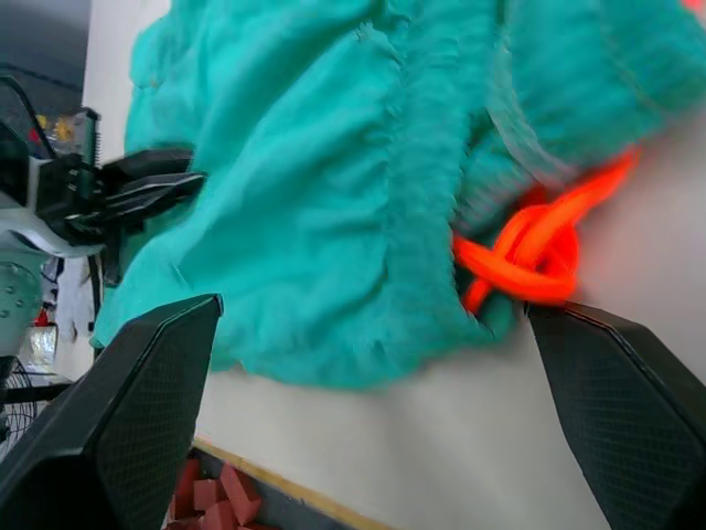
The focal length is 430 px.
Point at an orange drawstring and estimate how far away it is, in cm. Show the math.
Location: (531, 264)
Edge pixels: (538, 204), (576, 284)
Size in the image = √((576 - 538)² + (284 - 204)²) = 89 px
Real size ≈ 1.7 cm
Distance = focal length · real size / size in the image = 430 · 1.7 / 89 = 8.2 cm
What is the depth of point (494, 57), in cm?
8.7
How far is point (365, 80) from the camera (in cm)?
11.9
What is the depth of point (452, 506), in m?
0.11
